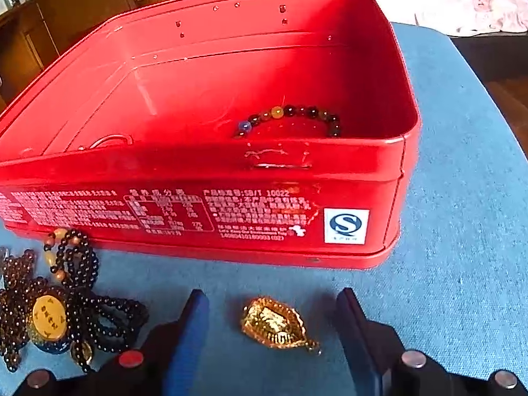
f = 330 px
Where in the image do you see a gold pendant, and how far from the camera (in centimeters)? 277,323, 11.5 centimeters
